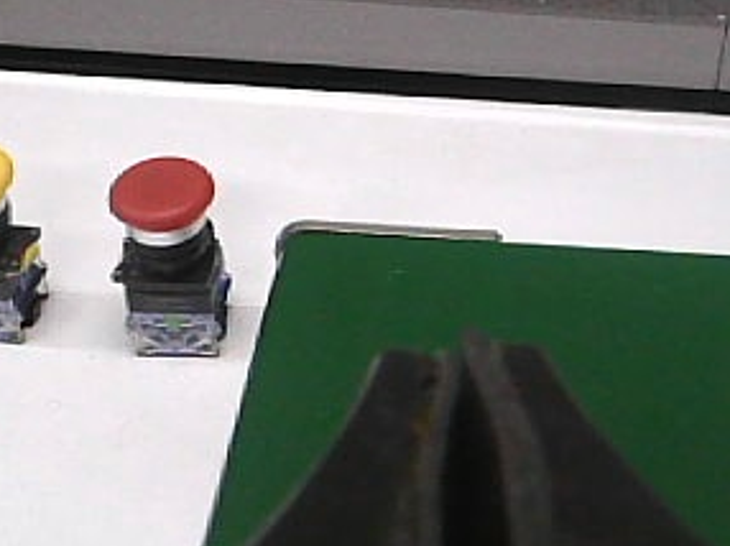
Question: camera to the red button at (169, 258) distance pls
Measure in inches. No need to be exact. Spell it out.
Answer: nineteen inches

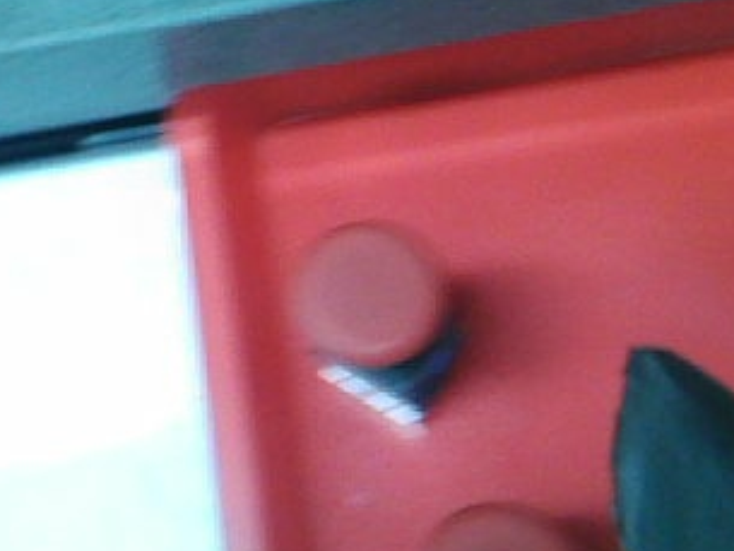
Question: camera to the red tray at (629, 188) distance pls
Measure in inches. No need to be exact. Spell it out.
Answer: fifteen inches

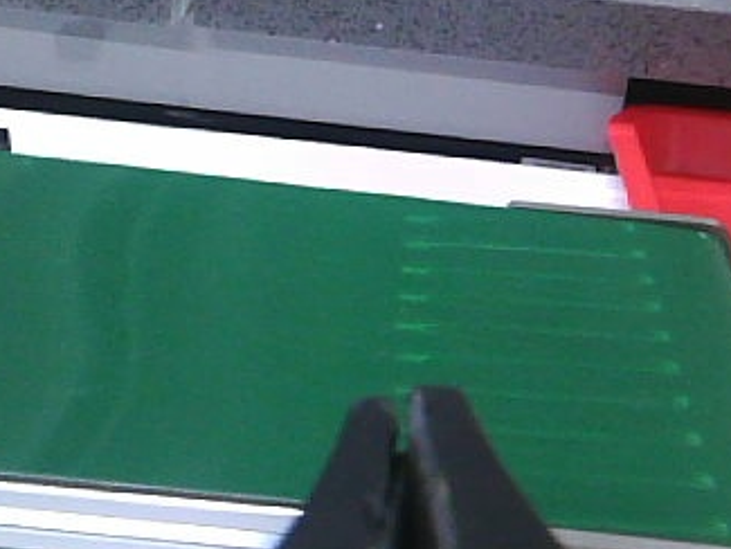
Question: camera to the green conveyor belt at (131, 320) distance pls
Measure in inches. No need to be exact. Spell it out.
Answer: twelve inches

